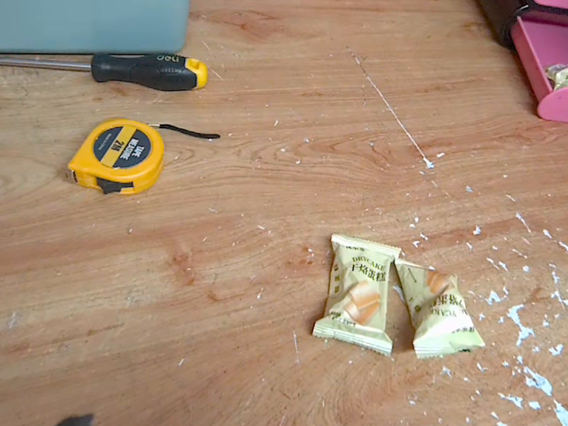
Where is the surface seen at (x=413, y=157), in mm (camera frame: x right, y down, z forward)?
(126, -52, 460)

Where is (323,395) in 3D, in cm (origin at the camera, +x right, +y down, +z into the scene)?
(2.8, 10.7, 32.5)

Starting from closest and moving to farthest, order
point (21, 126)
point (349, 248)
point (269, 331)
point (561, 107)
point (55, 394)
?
point (55, 394)
point (269, 331)
point (349, 248)
point (21, 126)
point (561, 107)

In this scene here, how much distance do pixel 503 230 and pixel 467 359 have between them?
128 millimetres

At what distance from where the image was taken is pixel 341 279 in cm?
35.8

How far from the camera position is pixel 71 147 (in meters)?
0.404

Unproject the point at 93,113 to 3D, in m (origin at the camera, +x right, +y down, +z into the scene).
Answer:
(-0.158, -0.081, 0.426)

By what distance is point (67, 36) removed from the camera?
0.432 meters

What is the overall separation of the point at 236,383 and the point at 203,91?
25.4 centimetres

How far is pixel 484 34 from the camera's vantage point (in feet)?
2.000

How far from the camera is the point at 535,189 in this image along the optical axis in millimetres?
463

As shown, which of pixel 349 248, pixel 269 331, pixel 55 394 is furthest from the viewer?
pixel 349 248

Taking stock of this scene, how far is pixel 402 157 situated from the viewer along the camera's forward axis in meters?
0.457

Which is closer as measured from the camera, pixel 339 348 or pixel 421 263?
pixel 339 348

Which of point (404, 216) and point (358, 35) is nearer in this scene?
point (404, 216)

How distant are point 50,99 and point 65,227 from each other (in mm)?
125

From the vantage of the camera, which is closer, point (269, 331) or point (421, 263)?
point (269, 331)

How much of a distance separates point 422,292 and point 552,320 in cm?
12.2

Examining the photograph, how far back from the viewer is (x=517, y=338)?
36.8 cm

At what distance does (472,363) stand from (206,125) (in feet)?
0.922

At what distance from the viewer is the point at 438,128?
48.9 centimetres

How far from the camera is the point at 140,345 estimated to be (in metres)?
0.328

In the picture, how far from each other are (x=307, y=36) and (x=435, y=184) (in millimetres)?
219
